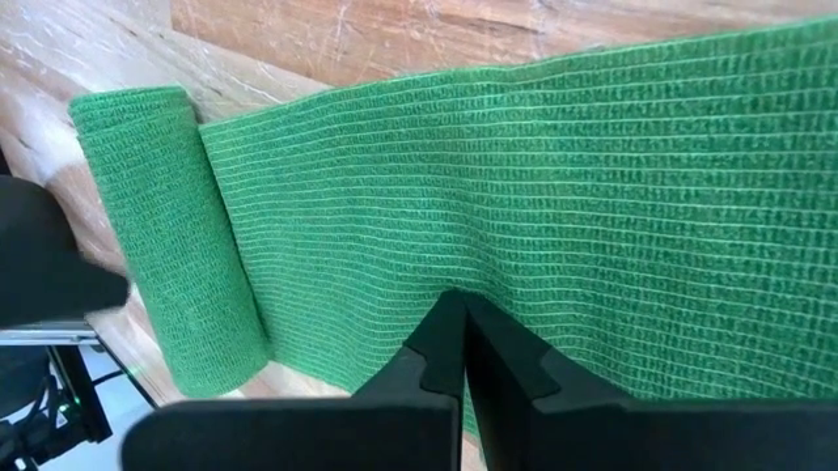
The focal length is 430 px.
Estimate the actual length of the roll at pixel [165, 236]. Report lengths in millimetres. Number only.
104
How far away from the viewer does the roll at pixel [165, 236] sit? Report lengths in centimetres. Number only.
13.2
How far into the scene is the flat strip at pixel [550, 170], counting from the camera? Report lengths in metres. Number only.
0.074
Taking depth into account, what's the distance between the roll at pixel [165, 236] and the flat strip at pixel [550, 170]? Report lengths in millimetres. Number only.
119
